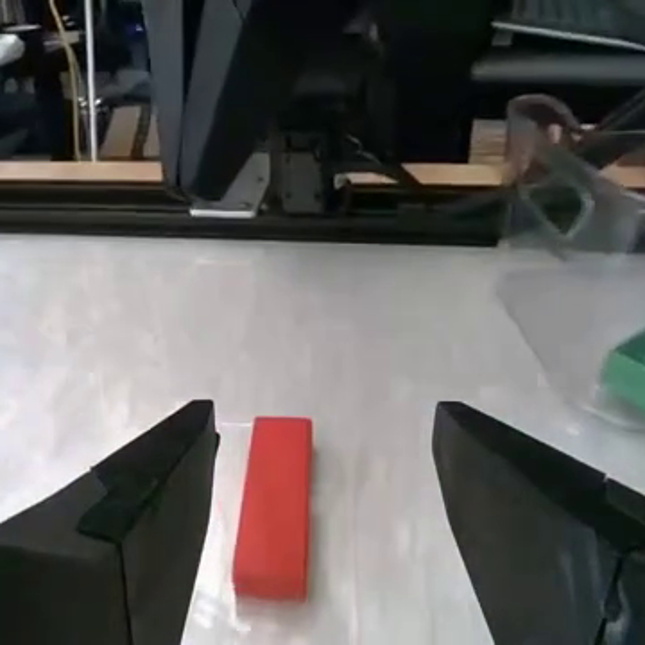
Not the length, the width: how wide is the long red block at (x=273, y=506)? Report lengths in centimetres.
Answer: 2.6
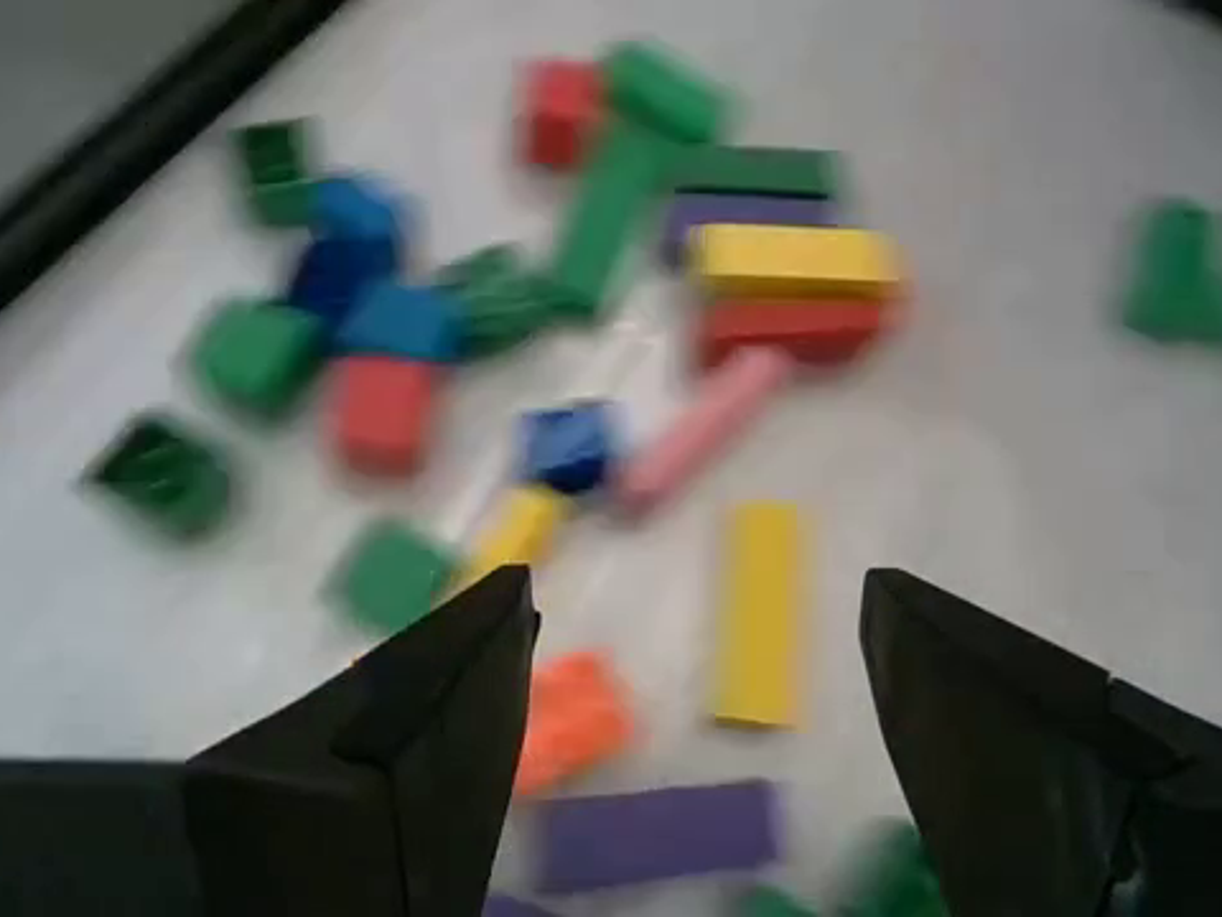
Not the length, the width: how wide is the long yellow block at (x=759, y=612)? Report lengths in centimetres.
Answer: 2.9
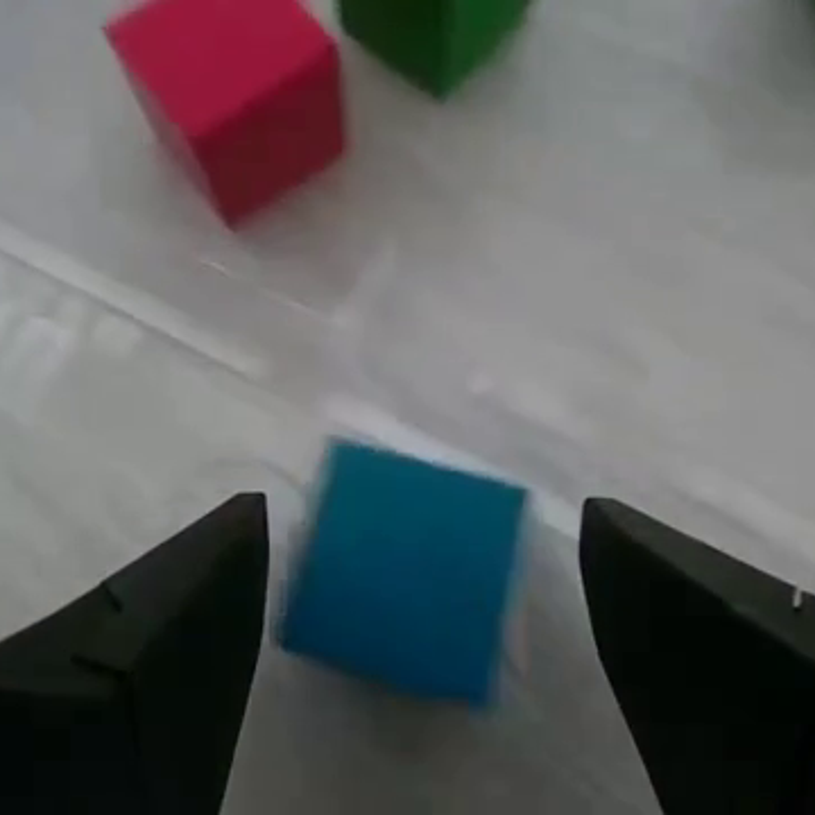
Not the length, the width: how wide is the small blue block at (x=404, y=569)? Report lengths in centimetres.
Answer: 3.0
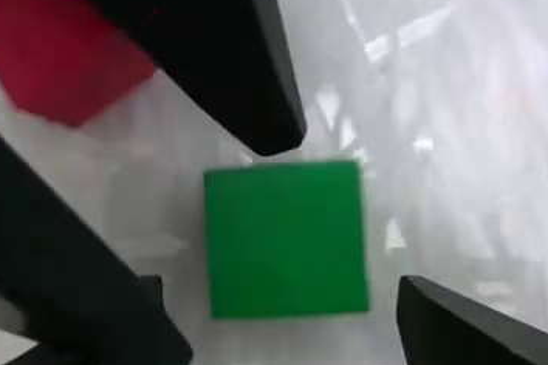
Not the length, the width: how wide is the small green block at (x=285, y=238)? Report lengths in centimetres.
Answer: 3.4
